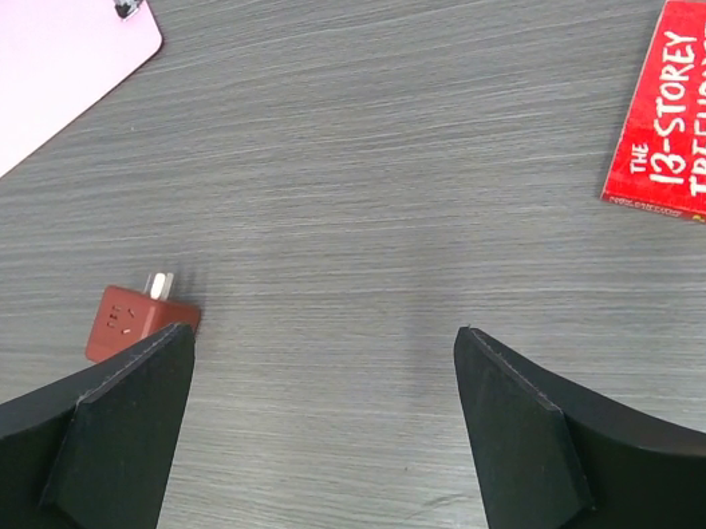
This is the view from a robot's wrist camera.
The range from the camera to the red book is 0.311 m.
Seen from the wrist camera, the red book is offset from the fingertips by 0.218 m to the right.
